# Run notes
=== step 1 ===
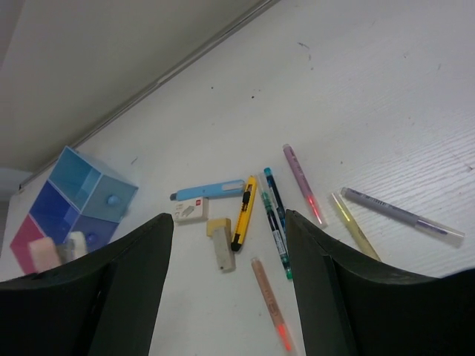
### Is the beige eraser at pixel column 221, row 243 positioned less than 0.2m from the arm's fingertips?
Nope

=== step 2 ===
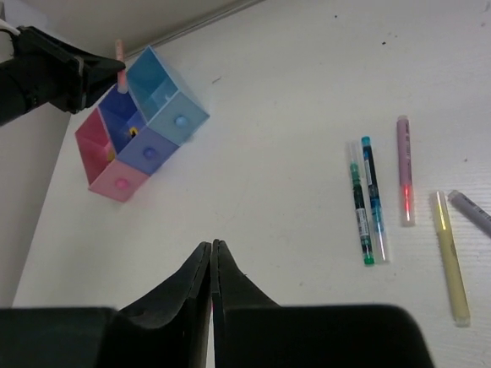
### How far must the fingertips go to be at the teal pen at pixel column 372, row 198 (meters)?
0.258m

